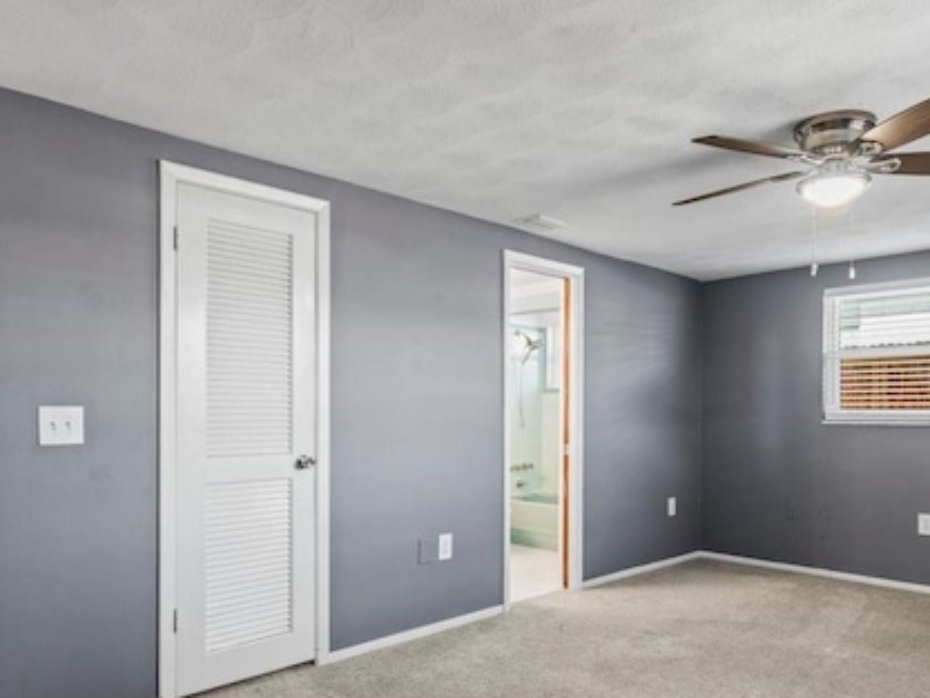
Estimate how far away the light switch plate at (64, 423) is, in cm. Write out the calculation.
Edge pixels: (37, 426), (84, 426)
Actual span ≈ 17.5 cm
Span in pixels = 84 - 37 = 47 px
Focal length ≈ 750 px
Depth = focal length × actual span / span in pixels = 750 × 17.5 / 47 = 279.3 cm
